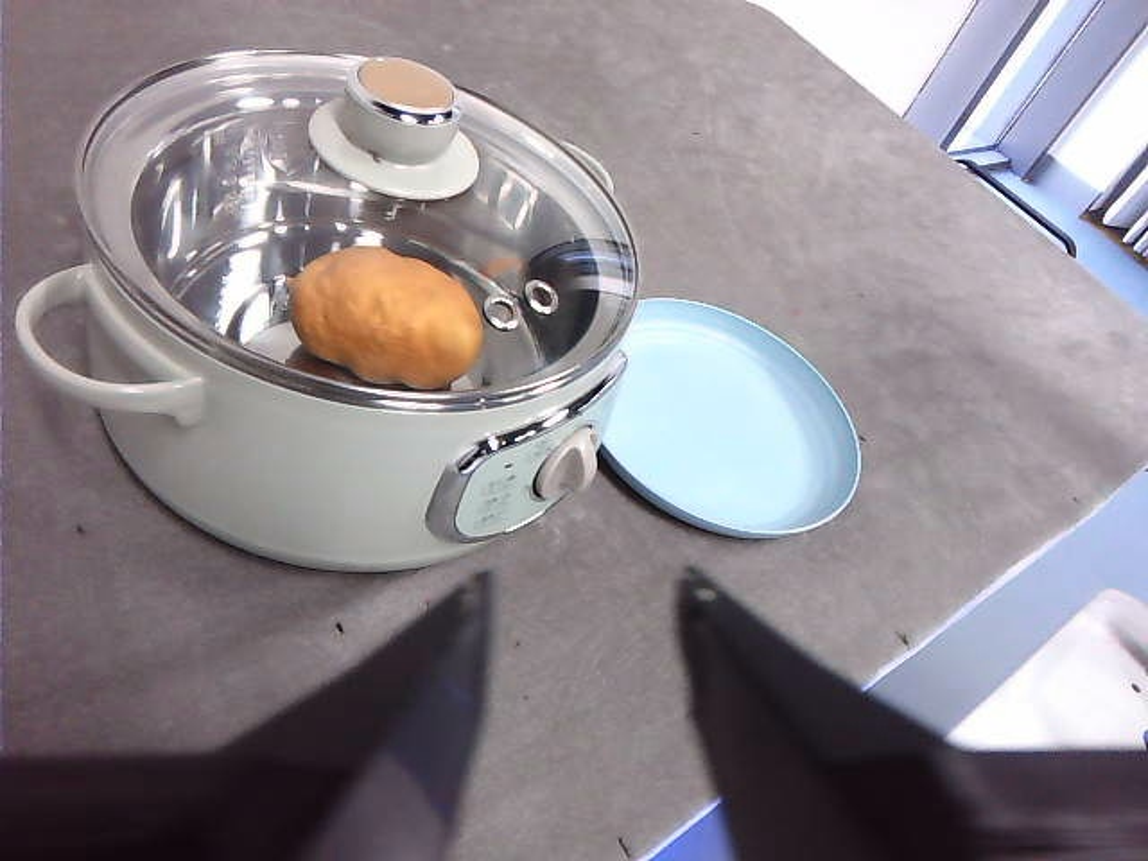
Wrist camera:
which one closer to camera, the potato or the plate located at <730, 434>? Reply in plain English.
The closer one is the potato.
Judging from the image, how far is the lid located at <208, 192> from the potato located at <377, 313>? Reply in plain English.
approx 9.8 cm
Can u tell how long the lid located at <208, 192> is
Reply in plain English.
Looks like 23.7 cm.
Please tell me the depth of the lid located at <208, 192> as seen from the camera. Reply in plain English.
Maybe 37.9 cm.
